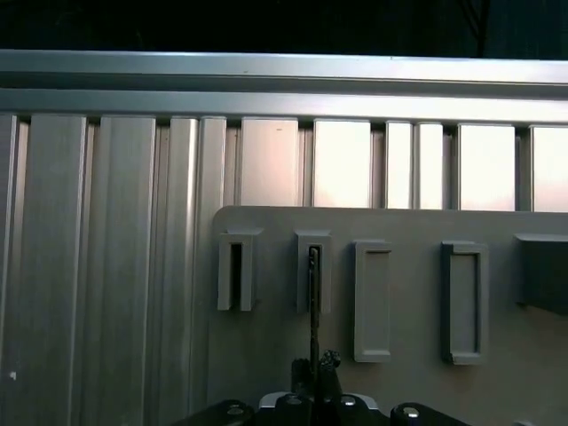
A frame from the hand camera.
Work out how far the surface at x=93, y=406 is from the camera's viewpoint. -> 18.7 cm
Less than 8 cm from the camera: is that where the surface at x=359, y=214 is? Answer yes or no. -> no
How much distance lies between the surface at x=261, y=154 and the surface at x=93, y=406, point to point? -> 16.3 cm
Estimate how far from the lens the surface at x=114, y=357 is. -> 18.7 cm
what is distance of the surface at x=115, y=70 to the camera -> 19.0 cm
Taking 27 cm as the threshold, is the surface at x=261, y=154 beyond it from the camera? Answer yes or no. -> no
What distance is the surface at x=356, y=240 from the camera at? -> 18.2 cm
